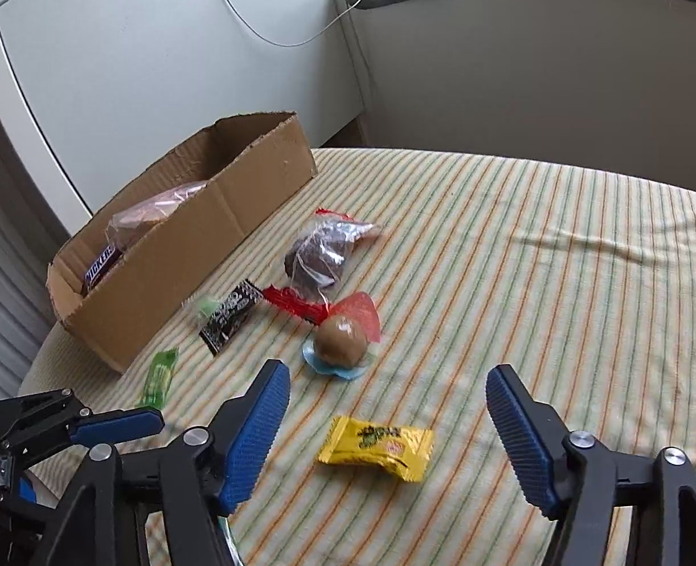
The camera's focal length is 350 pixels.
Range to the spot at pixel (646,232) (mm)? Approximately 162 mm.
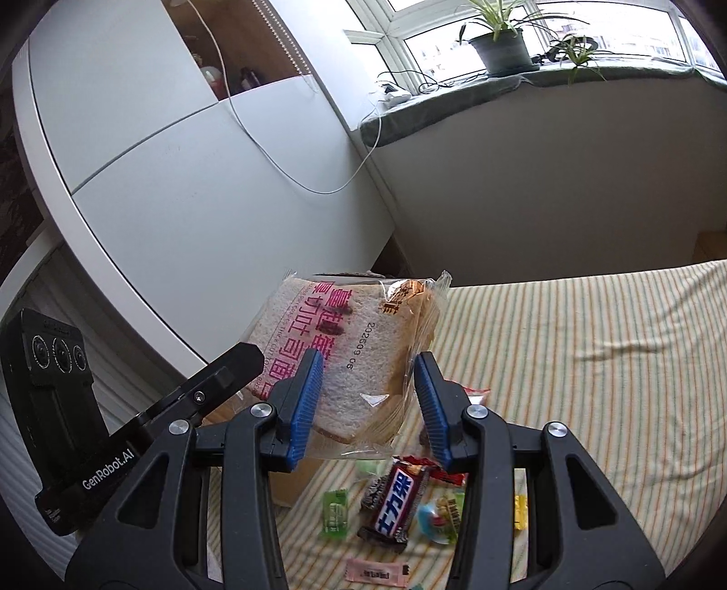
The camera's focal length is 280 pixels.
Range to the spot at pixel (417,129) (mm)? Approximately 583 mm.
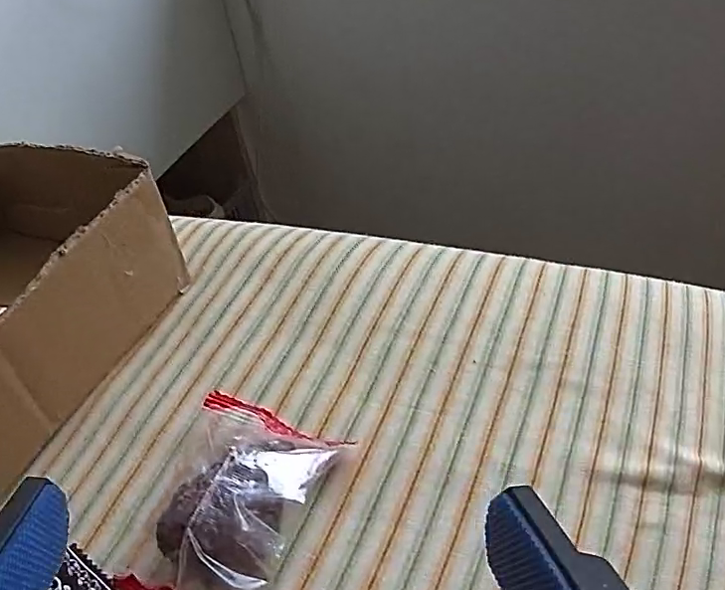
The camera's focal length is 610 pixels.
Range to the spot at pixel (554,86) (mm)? Approximately 601 mm.
